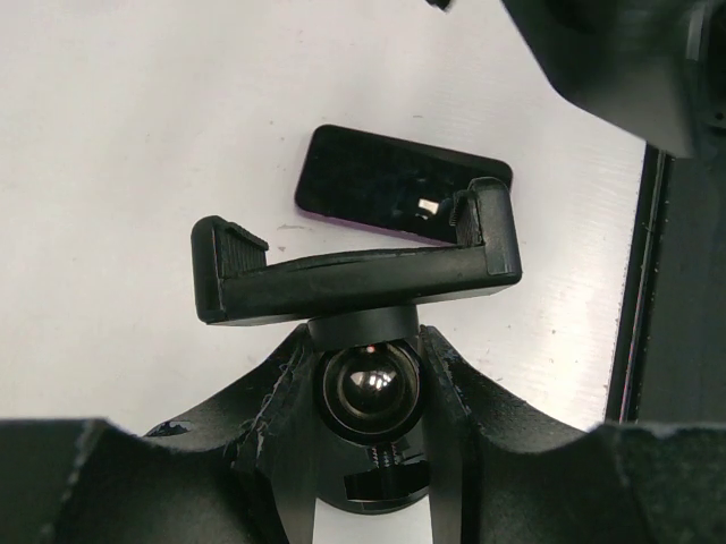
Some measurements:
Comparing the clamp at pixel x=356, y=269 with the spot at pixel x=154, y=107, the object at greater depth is the spot at pixel x=154, y=107.
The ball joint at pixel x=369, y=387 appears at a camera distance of 4.8 inches.
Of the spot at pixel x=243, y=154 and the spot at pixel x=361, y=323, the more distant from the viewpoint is the spot at pixel x=243, y=154.
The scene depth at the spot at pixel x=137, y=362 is 12.8 inches.
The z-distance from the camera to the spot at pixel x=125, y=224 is 13.9 inches.
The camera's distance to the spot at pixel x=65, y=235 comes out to 13.9 inches.
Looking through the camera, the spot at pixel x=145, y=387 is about 12.6 inches away.
